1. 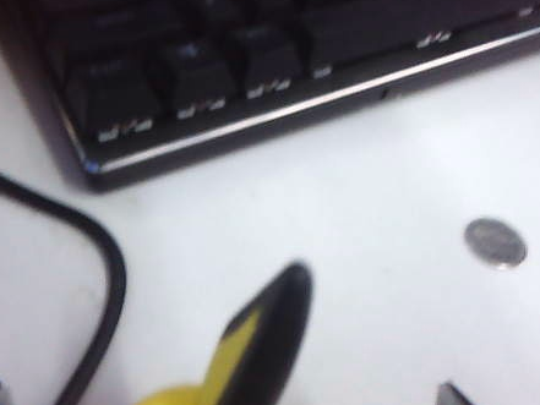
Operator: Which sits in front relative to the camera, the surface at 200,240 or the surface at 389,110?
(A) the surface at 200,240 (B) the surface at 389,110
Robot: (A)
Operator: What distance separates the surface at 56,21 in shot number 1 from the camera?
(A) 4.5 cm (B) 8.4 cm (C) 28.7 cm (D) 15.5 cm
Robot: (D)
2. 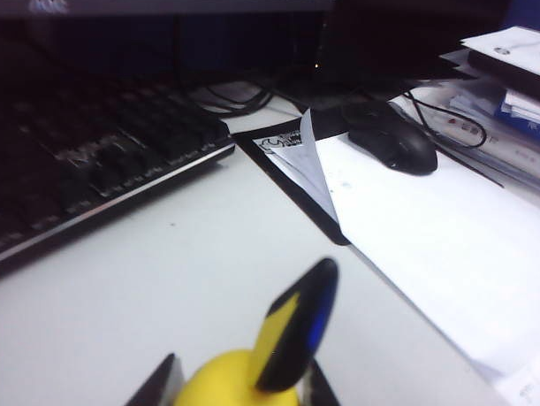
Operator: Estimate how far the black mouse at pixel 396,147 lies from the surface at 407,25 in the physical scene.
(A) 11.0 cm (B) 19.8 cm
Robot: (B)
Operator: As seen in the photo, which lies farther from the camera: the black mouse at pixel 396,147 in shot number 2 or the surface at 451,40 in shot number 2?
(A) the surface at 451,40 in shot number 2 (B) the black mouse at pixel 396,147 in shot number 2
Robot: (A)
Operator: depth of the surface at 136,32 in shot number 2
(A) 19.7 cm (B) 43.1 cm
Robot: (B)
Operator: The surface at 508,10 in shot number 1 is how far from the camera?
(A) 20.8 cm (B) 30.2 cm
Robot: (A)
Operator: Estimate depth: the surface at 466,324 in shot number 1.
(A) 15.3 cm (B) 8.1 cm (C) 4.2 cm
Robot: (A)
